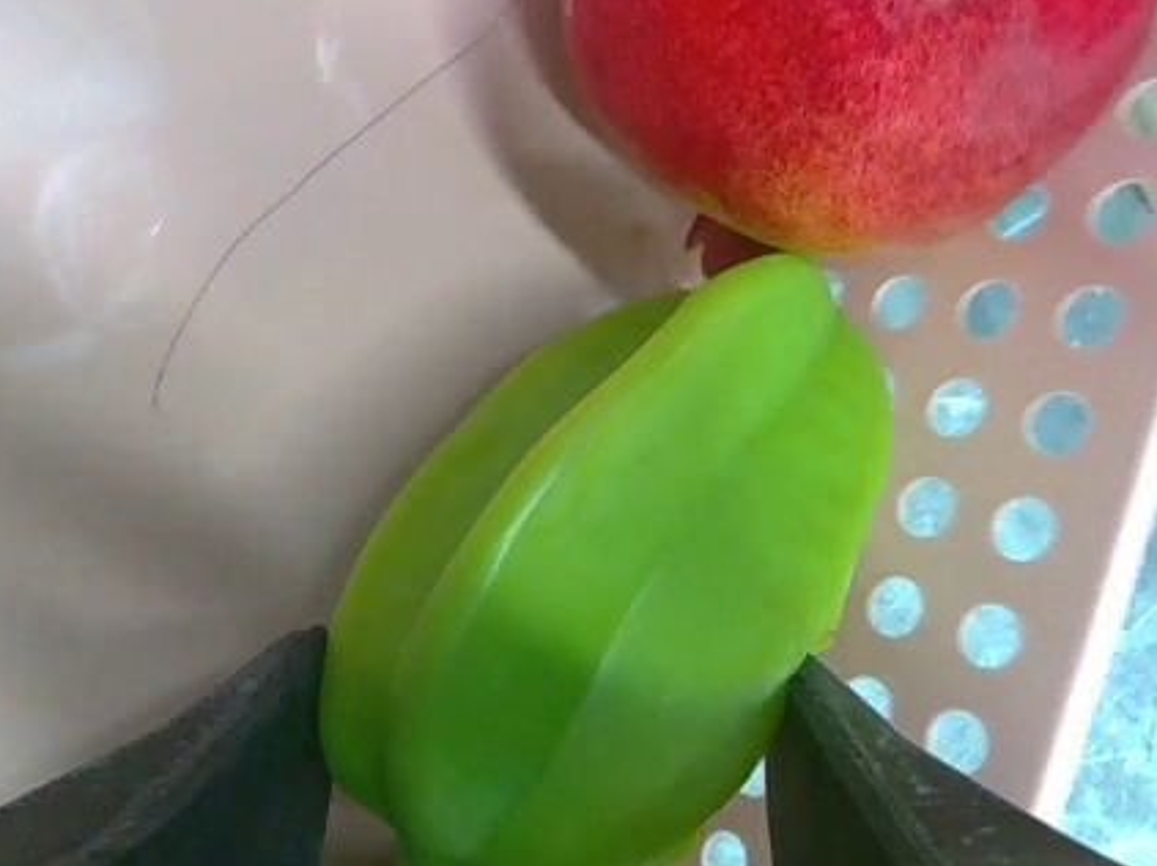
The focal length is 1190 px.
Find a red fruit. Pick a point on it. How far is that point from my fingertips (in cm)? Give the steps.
Where the fingertips would meet: at (557, 667), depth ≈ 14.9 cm
Red fruit: at (862, 26), depth ≈ 13.4 cm
Ahead = object depth - fingertip depth = 13.4 - 14.9 = -1.5 cm
Right of the fingertips ≈ 3.5 cm
Down from the fingertips ≈ -7.5 cm
Distance = √(ahead² + right² + down²) = √((-1.5)² + 3.5² + (-7.5)²) = 8.4 cm
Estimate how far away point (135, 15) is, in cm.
14.3
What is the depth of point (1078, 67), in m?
0.144
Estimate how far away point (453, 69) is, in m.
0.169
